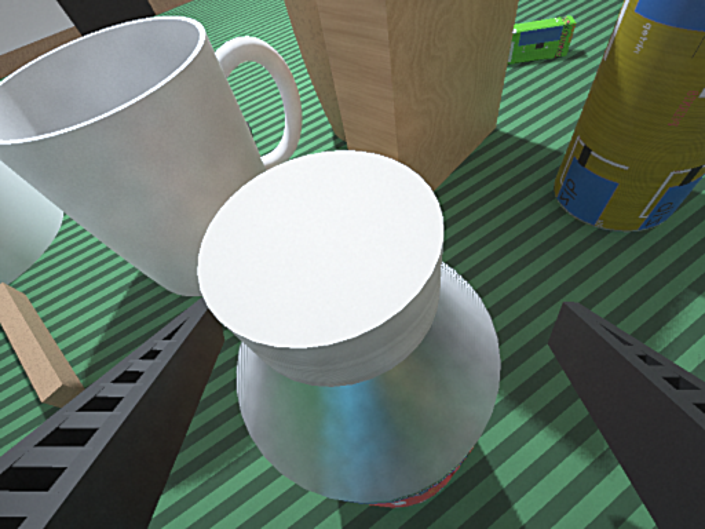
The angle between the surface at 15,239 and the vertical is 0 deg.
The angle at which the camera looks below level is 53 deg.
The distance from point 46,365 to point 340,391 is 18.8 cm.
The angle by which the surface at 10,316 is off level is 0 deg.
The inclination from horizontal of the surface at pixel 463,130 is 90 deg.
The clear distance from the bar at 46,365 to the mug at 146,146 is 5.6 cm.
